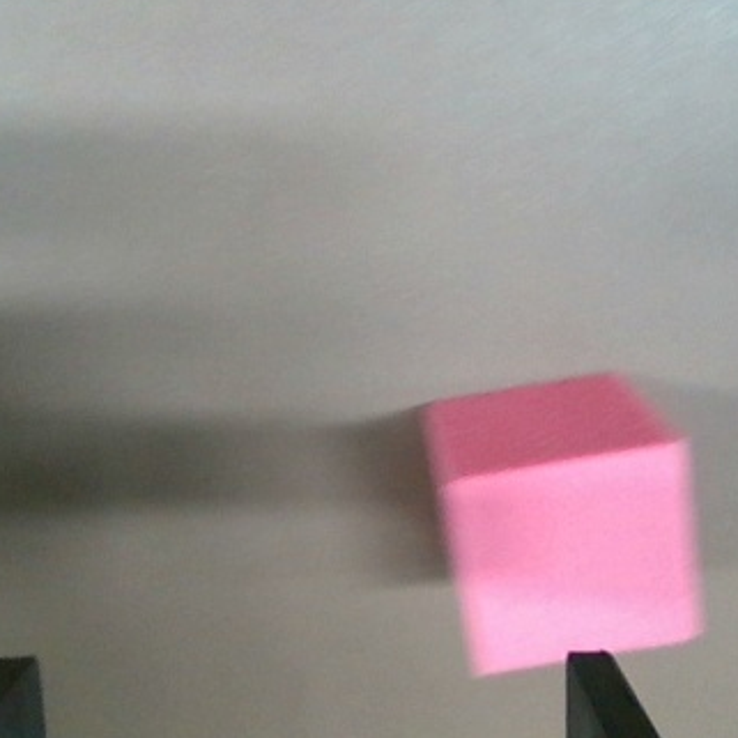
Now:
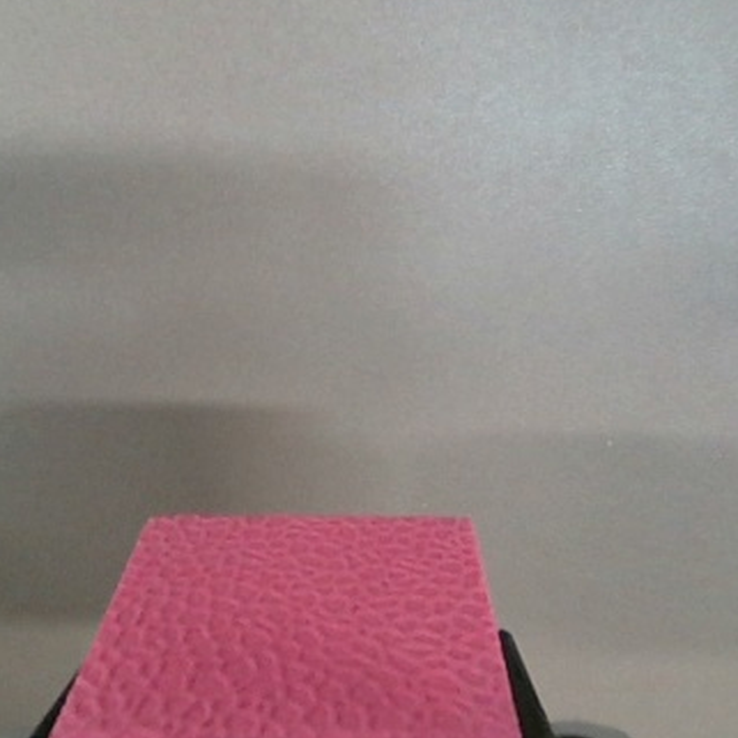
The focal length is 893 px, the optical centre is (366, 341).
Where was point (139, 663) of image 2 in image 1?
moved
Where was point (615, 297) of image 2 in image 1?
out of view
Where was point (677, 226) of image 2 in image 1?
out of view
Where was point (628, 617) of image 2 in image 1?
out of view
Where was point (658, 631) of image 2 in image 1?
out of view
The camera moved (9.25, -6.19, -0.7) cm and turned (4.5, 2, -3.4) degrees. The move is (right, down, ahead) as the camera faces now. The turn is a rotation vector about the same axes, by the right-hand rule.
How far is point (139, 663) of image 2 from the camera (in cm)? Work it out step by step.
Same point in image 1: it moved, so can't triangulate
Depth: about 13.0 cm
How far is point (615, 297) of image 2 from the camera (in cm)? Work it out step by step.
Same point in image 1: out of view, so can't triangulate
Depth: about 26.4 cm
